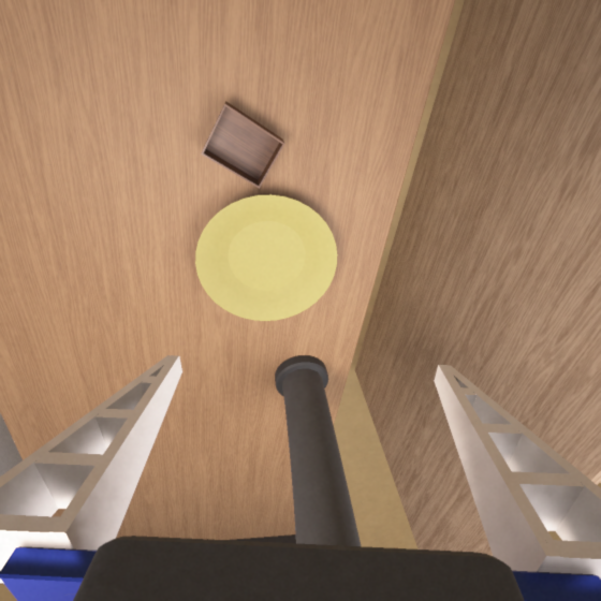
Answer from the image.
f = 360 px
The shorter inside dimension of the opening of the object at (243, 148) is 52 millimeters.
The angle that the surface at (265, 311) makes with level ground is 31 degrees.
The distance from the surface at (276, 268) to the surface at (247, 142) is 164 millimeters.
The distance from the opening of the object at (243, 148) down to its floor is 25 millimeters.
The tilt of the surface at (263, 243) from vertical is 90 degrees.
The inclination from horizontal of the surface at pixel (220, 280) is 30 degrees.
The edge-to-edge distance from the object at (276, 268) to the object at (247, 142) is 9 millimeters.
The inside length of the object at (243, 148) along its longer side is 67 millimeters.
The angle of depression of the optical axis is 55 degrees.
